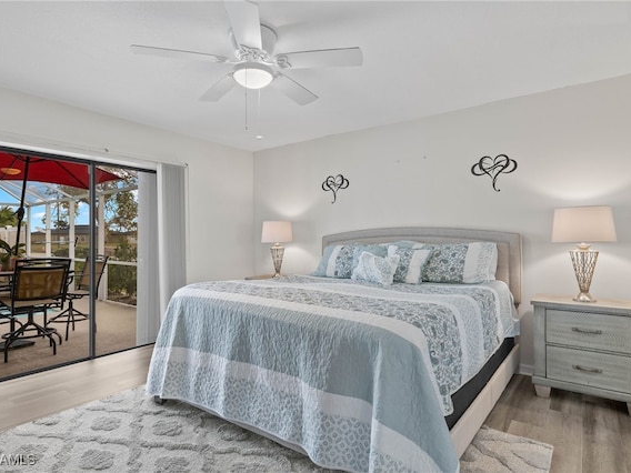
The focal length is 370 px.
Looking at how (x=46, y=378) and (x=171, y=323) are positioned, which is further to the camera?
(x=46, y=378)

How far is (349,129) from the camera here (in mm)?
4204

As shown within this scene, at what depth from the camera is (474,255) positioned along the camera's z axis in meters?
3.09

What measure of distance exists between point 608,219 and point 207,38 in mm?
2958

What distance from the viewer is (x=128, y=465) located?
73.7 inches

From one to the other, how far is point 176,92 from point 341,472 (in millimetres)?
3044

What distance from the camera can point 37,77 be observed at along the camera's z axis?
2.81 metres

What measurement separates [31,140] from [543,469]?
14.0 ft

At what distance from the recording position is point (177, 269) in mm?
4249

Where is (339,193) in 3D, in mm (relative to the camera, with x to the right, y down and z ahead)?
(286, -516, 4403)

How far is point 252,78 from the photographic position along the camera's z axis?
2299mm

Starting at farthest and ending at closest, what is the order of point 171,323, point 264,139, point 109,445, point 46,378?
point 264,139 → point 46,378 → point 171,323 → point 109,445

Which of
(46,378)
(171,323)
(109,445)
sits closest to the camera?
(109,445)

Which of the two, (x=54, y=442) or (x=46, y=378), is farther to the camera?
(x=46, y=378)

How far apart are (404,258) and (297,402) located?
1.75 metres

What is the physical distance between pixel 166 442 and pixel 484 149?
3.42 metres

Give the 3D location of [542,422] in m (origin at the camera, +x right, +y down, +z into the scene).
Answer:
(1.45, 1.19, 2.34)

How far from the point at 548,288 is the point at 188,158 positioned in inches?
158

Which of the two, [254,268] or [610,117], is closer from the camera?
[610,117]

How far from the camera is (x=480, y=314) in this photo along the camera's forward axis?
2267 mm

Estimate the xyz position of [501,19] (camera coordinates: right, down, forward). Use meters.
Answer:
(1.07, -1.25, 2.11)

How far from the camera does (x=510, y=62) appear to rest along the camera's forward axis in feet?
8.58

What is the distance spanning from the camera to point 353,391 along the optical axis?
1637 mm
